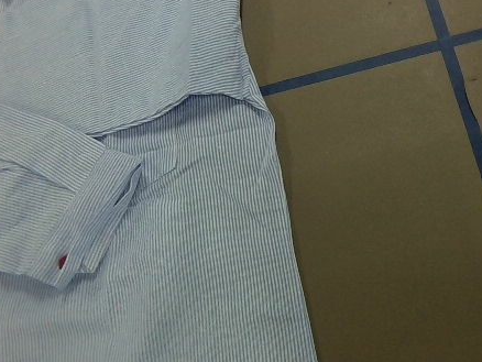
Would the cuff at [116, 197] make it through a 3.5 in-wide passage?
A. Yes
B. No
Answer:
A. Yes
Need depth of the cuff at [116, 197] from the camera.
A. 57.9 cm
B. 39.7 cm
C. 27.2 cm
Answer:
B. 39.7 cm
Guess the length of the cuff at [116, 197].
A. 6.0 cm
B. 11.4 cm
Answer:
B. 11.4 cm
